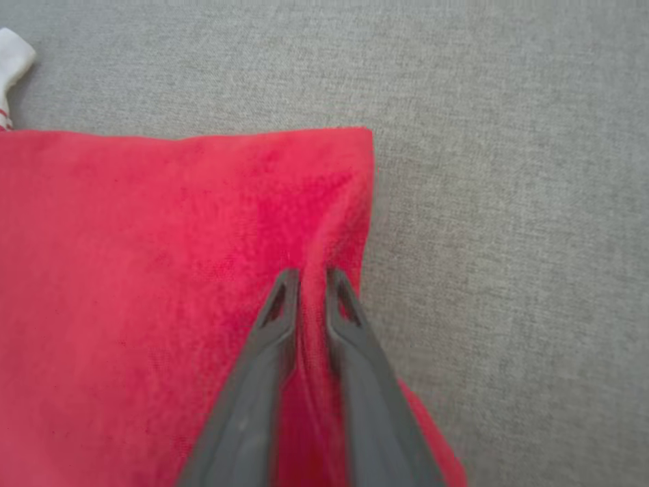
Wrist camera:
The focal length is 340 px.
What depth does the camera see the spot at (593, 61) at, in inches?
About 4.6in.
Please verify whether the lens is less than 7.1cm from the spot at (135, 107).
No.
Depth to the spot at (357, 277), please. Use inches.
About 4.1in.
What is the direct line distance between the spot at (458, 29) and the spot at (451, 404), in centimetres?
About 13.5cm.
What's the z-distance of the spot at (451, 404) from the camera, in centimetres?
About 9.4cm.
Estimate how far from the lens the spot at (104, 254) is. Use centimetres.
About 11.0cm.
